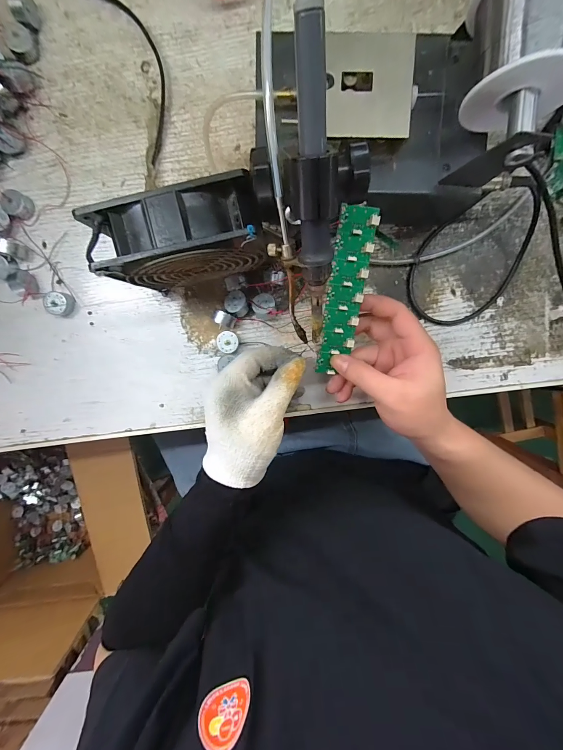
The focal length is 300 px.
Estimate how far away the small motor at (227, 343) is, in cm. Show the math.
Edge pixels: (227, 330), (227, 354)
Physical size ≈ 2.5 cm
Apparent size = 354 − 330 = 24 px
Distance from the camera = focal length × physical size / apparent size = 300 × 2.5 / 24 = 31.2 cm
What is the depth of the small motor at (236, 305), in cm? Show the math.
Edge pixels: (236, 290), (236, 317)
Physical size ≈ 2.9 cm
Apparent size = 317 − 290 = 27 px
Distance from the camera = focal length × physical size / apparent size = 300 × 2.9 / 27 = 32.2 cm
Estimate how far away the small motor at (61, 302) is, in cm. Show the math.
Edge pixels: (43, 304), (76, 304)
Physical size ≈ 3.4 cm
Apparent size = 76 − 43 = 33 px
Distance from the camera = focal length × physical size / apparent size = 300 × 3.4 / 33 = 30.9 cm
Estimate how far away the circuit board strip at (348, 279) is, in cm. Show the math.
Edge pixels: (362, 204), (330, 374)
Physical size ≈ 14.7 cm
Apparent size = √((362 − 330)² + (374 − 204)²) = 173 px
Distance from the camera = focal length × physical size / apparent size = 300 × 14.7 / 173 = 25.5 cm
